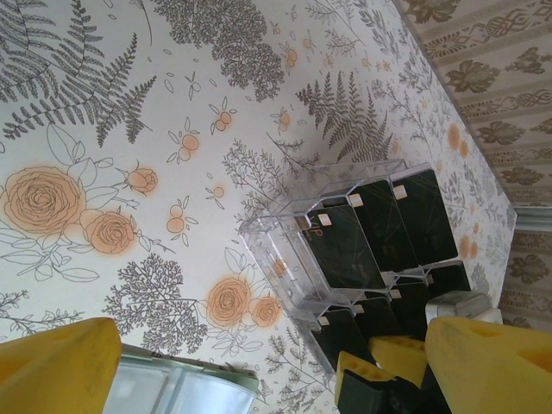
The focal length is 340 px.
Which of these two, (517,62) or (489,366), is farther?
(517,62)

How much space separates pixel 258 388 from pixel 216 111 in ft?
0.778

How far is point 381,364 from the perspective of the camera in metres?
0.302

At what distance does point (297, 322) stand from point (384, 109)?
10.30 inches

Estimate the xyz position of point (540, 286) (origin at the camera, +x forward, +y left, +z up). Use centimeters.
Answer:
(68.6, -53.9, -16.3)

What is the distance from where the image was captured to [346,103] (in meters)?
0.356

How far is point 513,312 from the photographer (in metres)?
0.694

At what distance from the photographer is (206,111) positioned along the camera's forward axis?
0.833ft

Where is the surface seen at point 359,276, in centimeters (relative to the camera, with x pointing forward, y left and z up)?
(29.8, -7.1, -6.1)

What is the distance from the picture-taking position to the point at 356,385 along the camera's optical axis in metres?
0.244

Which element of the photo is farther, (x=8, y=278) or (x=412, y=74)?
(x=412, y=74)

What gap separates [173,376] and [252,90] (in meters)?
0.228

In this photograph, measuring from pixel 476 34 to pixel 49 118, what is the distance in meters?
0.499

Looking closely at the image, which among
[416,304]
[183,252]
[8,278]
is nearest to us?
[8,278]

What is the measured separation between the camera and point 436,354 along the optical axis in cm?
9.3

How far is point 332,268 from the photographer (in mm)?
313

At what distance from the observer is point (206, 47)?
25.2cm

